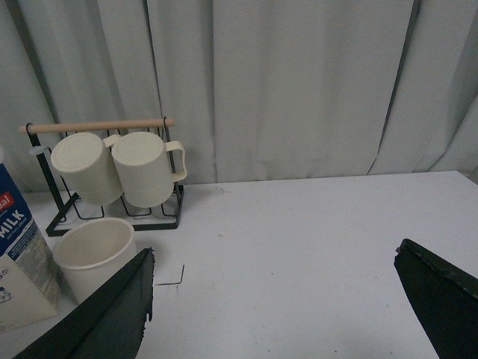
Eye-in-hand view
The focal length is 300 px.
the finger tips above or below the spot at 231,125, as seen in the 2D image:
below
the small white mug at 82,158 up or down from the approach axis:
down
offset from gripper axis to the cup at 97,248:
left by 8 in; down by 9 in
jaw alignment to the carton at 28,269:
left by 10 in; down by 7 in
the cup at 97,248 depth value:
16 in
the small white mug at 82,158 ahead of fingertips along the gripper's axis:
12 in
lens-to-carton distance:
13 in
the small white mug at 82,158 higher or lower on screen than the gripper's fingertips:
higher
